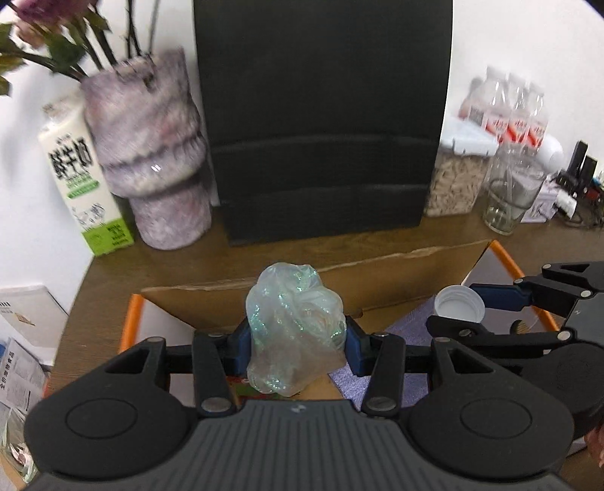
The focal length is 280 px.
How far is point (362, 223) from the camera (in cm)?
35.0
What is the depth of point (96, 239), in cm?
32.9
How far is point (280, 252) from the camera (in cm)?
34.1
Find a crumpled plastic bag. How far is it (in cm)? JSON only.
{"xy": [296, 329], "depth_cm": 12.4}
